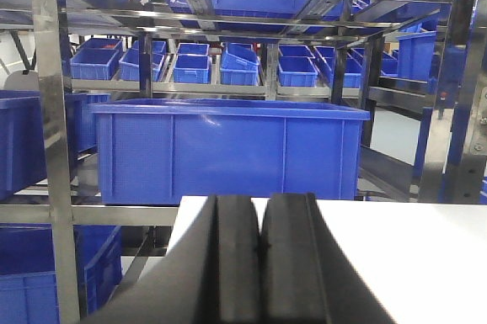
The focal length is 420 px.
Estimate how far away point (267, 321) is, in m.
0.073
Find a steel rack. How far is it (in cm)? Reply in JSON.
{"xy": [51, 102], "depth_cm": 67.0}
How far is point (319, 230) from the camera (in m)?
0.096
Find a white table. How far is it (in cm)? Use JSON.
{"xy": [420, 261], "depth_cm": 50.6}
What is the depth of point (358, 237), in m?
0.549
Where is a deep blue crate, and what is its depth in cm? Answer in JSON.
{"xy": [228, 147], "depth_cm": 69.9}
